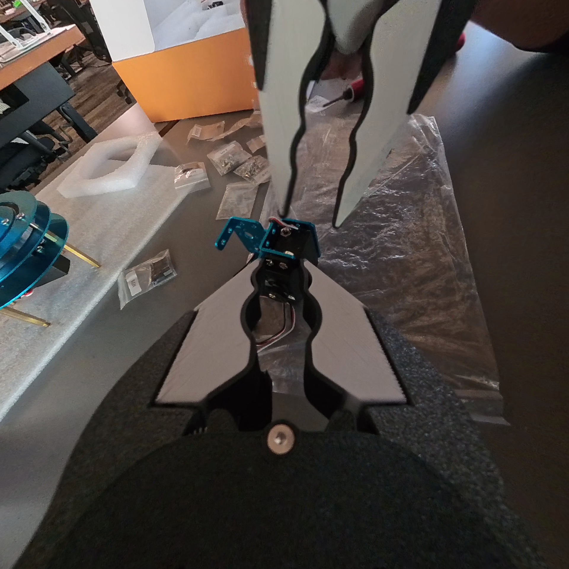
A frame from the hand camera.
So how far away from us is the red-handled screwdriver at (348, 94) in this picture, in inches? 12 in.
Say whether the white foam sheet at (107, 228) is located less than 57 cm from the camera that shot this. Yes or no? Yes.
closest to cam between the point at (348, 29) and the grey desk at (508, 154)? The point at (348, 29).
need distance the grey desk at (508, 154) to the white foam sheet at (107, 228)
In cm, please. 43 cm.
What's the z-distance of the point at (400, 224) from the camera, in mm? 204 mm.
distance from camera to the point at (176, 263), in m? 0.24 m.
